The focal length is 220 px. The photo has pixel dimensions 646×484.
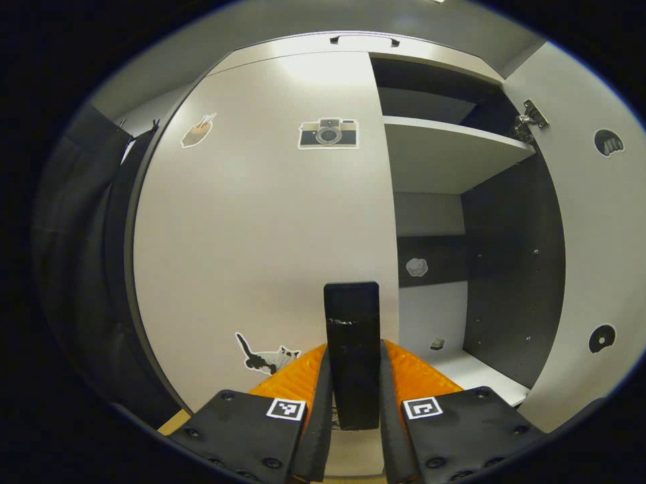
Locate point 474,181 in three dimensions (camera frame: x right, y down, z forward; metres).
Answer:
(0.287, -0.135, 0.323)

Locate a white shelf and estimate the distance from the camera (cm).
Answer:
(447, 152), 23.6 cm

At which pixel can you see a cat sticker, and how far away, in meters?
(262,354), 0.145 meters

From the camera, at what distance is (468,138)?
190mm

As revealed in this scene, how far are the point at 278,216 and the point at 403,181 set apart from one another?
29.6 centimetres

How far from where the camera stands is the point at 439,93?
26.4 centimetres

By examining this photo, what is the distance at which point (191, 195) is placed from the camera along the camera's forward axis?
167mm

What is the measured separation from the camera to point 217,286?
154 millimetres

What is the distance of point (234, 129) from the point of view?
17.3 centimetres

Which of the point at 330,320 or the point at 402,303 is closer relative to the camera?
the point at 330,320

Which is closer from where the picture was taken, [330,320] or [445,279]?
[330,320]

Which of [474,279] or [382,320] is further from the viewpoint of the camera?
[474,279]

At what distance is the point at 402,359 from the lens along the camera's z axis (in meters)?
0.10

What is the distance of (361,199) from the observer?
0.487 feet

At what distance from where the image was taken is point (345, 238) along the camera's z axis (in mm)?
146

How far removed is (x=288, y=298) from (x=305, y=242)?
0.05 meters

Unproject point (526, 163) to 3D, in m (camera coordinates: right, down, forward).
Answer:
(0.295, -0.139, 0.189)

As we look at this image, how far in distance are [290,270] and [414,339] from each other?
43.6 cm

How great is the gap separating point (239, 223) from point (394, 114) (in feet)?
1.37
